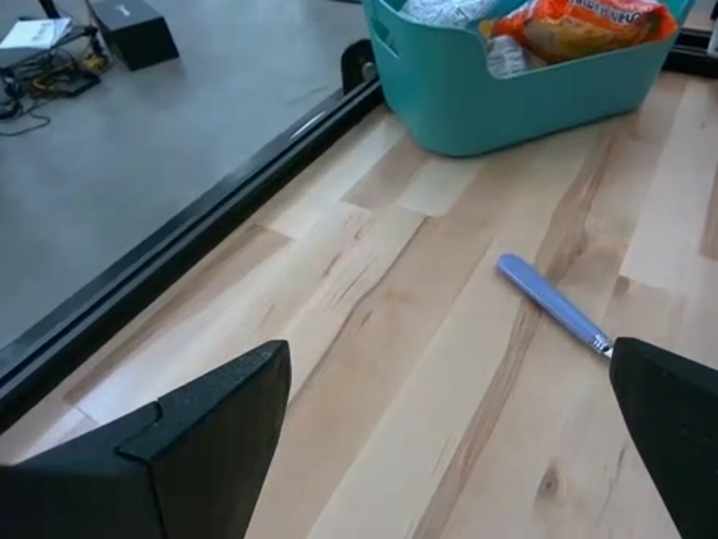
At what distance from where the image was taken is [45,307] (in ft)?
5.329

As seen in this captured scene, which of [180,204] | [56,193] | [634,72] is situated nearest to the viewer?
[634,72]

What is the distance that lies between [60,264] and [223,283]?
66.21 inches

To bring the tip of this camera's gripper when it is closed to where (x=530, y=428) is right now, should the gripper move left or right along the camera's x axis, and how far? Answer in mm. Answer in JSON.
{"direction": "right", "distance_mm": 70}

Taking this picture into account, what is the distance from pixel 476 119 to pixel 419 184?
0.228 ft

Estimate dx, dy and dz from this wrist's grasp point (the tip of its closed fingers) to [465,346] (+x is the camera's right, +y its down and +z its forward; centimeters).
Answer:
(4.4, 2.7, 18.1)

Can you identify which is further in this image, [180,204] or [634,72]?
[180,204]

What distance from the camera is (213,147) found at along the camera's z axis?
2.180 meters

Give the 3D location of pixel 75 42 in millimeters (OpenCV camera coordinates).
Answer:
(-1545, -1245, 2823)

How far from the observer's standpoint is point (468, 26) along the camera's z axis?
0.373m

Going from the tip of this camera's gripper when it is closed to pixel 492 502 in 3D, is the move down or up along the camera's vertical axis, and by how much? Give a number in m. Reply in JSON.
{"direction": "down", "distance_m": 0.092}

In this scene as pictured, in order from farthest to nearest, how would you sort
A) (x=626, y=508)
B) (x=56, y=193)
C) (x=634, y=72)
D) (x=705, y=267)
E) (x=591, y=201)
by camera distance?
(x=56, y=193) → (x=634, y=72) → (x=591, y=201) → (x=705, y=267) → (x=626, y=508)

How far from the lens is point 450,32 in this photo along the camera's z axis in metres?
0.327

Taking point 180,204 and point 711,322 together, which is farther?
point 180,204

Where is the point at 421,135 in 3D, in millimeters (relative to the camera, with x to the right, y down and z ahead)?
(55, -117, 422)

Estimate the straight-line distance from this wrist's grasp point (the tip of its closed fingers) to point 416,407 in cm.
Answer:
16.9

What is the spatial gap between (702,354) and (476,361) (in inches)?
5.19

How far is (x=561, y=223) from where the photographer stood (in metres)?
0.350

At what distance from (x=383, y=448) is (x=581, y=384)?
0.380 feet

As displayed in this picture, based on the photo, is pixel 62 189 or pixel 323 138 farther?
pixel 62 189

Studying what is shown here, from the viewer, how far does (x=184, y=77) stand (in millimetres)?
2688

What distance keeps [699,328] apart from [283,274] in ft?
0.893

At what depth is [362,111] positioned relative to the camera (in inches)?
18.98

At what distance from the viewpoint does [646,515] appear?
0.211 meters

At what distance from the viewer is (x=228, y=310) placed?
1.097 ft

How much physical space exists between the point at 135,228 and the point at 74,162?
626mm

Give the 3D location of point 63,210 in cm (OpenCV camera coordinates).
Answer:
(-112.9, -22.7, 198.0)
